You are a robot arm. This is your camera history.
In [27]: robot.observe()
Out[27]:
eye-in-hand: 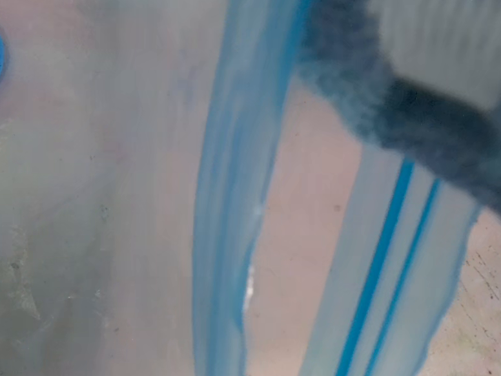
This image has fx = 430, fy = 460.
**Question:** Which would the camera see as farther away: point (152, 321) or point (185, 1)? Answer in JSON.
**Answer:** {"value": "point (185, 1)"}

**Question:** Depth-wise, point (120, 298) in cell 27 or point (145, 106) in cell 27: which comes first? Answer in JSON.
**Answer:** {"value": "point (120, 298) in cell 27"}

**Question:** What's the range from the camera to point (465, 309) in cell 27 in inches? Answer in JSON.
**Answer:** {"value_in": 8.6}

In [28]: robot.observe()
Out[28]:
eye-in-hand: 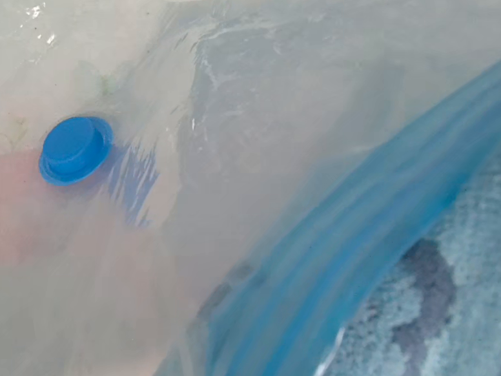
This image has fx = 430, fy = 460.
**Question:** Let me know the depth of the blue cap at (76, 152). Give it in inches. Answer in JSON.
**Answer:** {"value_in": 11.1}

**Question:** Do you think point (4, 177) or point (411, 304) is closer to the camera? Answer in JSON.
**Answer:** {"value": "point (411, 304)"}

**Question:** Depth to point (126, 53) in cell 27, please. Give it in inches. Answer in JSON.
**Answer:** {"value_in": 9.3}

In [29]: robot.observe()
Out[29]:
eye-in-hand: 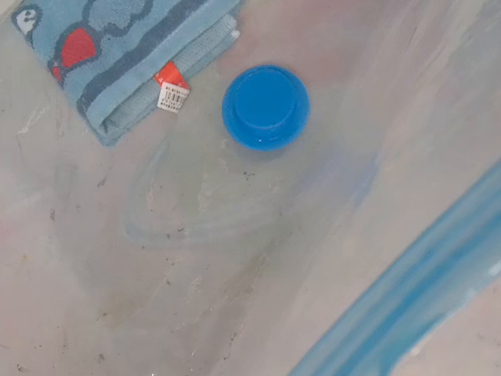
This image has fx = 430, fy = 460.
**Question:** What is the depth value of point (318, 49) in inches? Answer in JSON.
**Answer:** {"value_in": 11.9}

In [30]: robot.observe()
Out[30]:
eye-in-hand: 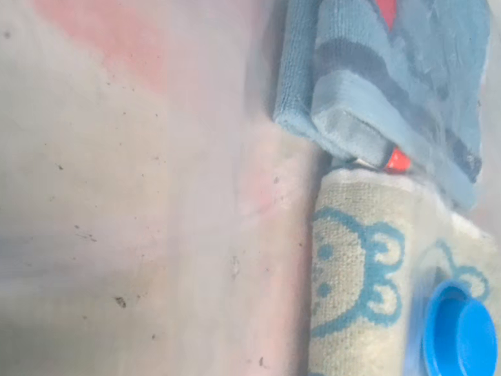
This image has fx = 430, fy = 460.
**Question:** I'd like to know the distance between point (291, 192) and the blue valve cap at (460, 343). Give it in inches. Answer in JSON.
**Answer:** {"value_in": 3.6}

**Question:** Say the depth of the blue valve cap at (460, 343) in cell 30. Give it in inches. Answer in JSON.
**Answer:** {"value_in": 6.9}

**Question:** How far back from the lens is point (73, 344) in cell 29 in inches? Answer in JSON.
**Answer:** {"value_in": 10.2}

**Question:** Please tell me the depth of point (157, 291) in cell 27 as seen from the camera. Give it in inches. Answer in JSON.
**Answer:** {"value_in": 7.8}

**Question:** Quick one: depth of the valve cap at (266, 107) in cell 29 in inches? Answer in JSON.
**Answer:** {"value_in": 10.8}

